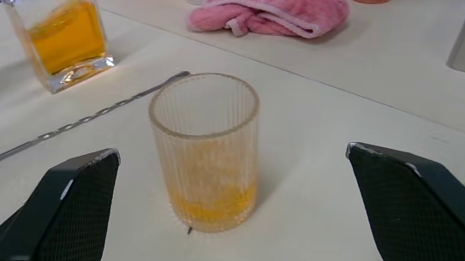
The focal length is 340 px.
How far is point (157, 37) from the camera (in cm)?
50.5
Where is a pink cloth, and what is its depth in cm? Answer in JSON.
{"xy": [271, 10], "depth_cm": 45.0}
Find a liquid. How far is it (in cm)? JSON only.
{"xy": [68, 38], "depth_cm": 38.9}
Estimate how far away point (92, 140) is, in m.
0.336
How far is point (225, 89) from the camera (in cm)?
23.3
